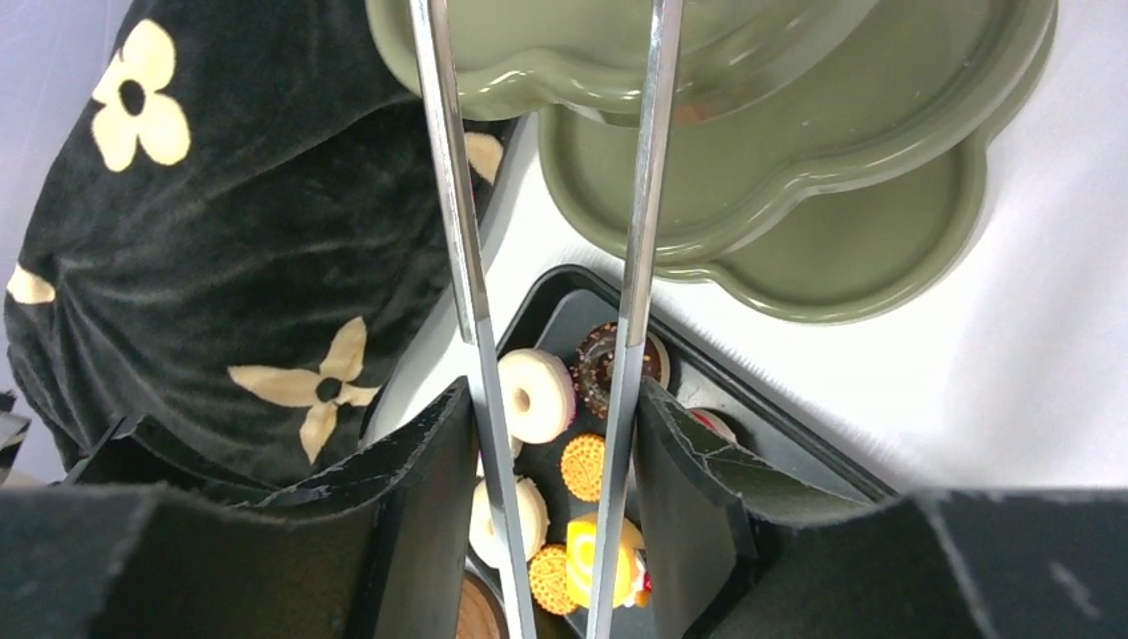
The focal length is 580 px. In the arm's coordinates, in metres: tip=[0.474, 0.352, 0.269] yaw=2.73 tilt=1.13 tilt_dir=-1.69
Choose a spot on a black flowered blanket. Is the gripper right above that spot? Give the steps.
Black flowered blanket: at (233, 273)
Spot straight below the gripper: (761, 402)
Offset right in the picture ≈ -0.323 m
Offset up in the picture ≈ 0.089 m
Picture right, in the arm's axes = (cos(yaw), sin(yaw)) = (cos(2.73), sin(2.73)) = (-0.916, 0.400)
Picture up, in the arm's axes = (-sin(yaw), cos(yaw)) = (-0.400, -0.916)
Move = offset right · picture right + offset up · picture up = -0.323 · (-0.916, 0.400) + 0.089 · (-0.400, -0.916) = (0.260, -0.211) m
New position = tip + move = (0.474, 0.352) + (0.260, -0.211) = (0.734, 0.141) m
Distance to move = √(0.260² + (-0.211)²) = 0.335 m
Lined up (within 0.02 m)? 0.335 ≥ 0.02, so no
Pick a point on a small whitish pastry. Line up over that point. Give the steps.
Small whitish pastry: at (538, 393)
Spot straight below the gripper: (761, 402)
Offset right in the picture ≈ -0.145 m
Offset up in the picture ≈ 0.007 m
Picture right, in the arm's axes = (cos(yaw), sin(yaw)) = (cos(2.73), sin(2.73)) = (-0.916, 0.400)
Picture up, in the arm's axes = (-sin(yaw), cos(yaw)) = (-0.400, -0.916)
Move = offset right · picture right + offset up · picture up = -0.145 · (-0.916, 0.400) + 0.007 · (-0.400, -0.916) = (0.130, -0.064) m
New position = tip + move = (0.474, 0.352) + (0.130, -0.064) = (0.604, 0.288) m
Distance to move = √(0.130² + (-0.064)²) = 0.145 m
Lined up before moving (within 0.02 m)? 0.145 ≥ 0.02, so no
